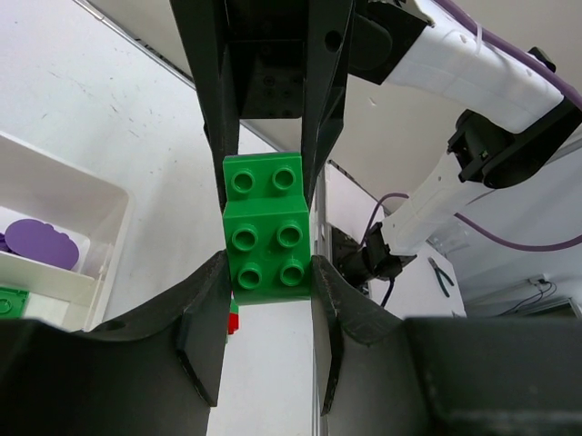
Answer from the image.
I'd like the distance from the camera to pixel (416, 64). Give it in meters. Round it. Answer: Its depth is about 0.29 meters.
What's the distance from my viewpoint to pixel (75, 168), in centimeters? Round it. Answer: Its depth is about 32 centimeters.
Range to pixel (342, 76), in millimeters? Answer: Estimated at 190 millimeters.
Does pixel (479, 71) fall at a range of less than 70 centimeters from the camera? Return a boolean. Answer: True
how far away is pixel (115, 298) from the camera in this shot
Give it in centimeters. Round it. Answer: About 39 centimeters.
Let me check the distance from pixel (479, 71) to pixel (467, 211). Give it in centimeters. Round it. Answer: Straight line: 83 centimeters.
